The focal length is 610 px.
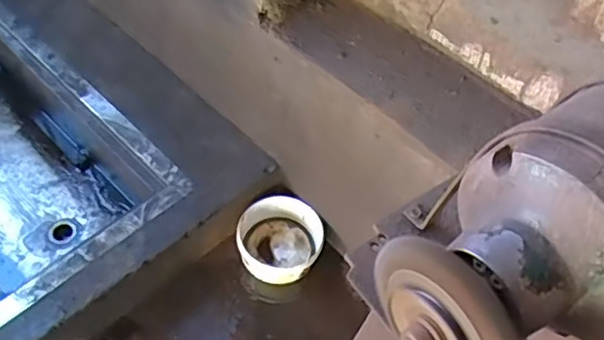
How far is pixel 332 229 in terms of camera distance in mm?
1503

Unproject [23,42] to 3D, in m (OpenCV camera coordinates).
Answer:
(-0.819, -0.377, 1.791)

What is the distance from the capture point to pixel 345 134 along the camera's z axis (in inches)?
48.37

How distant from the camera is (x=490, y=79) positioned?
1117 mm

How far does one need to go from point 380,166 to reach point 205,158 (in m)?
0.52

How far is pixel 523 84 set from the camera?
1070 millimetres

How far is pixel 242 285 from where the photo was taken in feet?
4.90

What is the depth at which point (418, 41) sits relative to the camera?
1.20m

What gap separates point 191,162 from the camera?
152.4 centimetres

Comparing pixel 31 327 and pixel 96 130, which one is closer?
pixel 31 327

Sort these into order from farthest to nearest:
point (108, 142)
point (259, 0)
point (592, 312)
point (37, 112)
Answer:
point (37, 112) → point (108, 142) → point (259, 0) → point (592, 312)

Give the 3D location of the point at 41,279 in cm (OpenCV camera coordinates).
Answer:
(-55.5, 23.2, 129.3)

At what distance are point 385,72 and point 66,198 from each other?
1017mm

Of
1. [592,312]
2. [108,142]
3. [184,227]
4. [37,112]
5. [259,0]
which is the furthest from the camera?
[37,112]

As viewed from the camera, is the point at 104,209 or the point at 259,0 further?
the point at 104,209

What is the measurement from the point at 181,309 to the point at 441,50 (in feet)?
2.78

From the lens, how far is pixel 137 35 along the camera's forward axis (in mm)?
1788

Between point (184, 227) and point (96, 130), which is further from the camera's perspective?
point (96, 130)

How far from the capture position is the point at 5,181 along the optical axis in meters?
1.74

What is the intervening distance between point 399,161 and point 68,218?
984 mm

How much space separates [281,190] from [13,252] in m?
0.72

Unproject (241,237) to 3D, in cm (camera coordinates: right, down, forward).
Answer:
(-14.8, 16.5, 149.0)

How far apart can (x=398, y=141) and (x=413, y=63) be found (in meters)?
0.17
